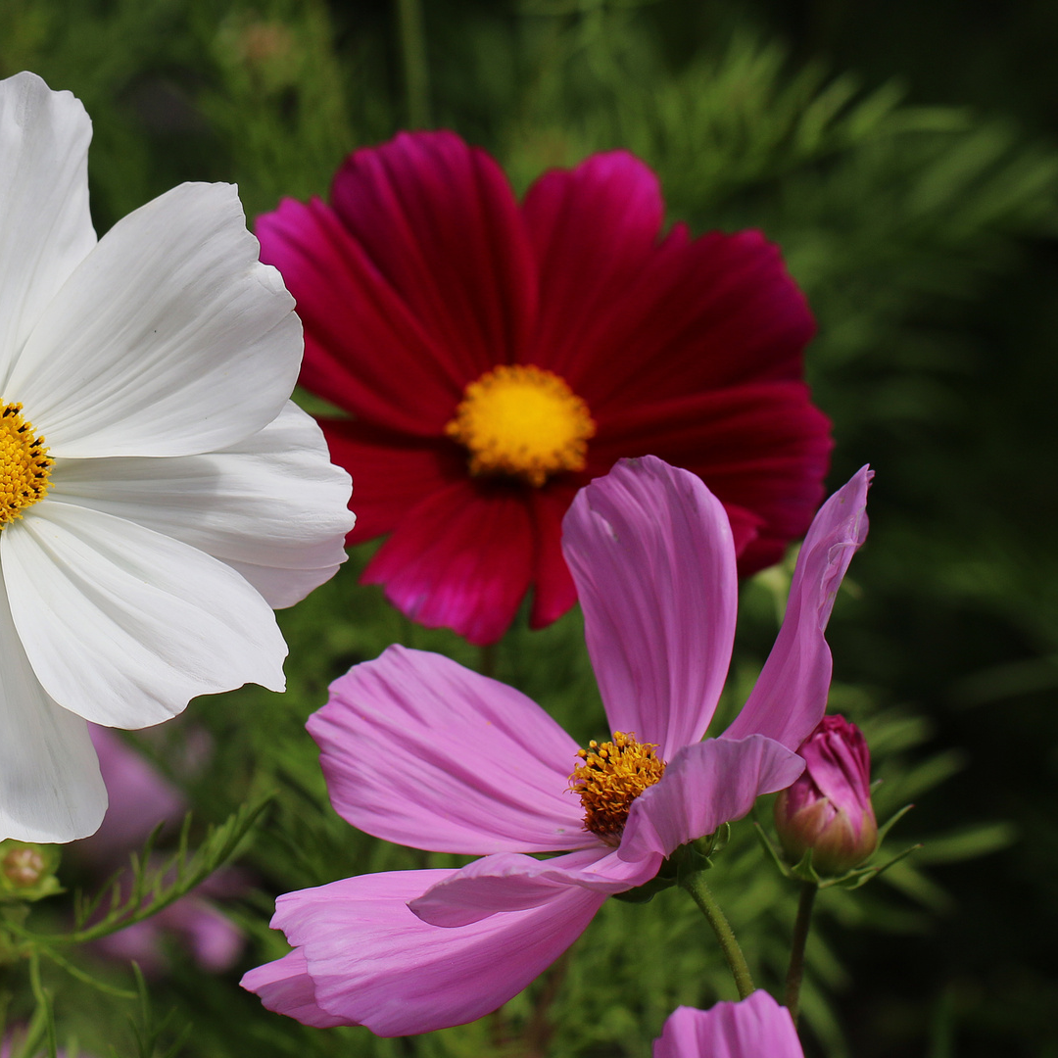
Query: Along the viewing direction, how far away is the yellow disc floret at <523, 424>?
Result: It's roughly 24.2 cm from the lens.
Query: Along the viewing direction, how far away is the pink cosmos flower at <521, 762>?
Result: It's roughly 20.9 cm from the lens.
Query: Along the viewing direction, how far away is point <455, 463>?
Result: It's roughly 25.1 cm from the lens.
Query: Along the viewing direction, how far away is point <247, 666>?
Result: It's roughly 19.0 cm from the lens.
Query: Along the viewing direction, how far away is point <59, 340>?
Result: It's roughly 20.3 cm from the lens.
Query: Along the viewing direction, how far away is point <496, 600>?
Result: It's roughly 22.2 cm from the lens.
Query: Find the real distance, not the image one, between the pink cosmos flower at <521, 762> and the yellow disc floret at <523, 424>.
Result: They're about 5.0 cm apart.
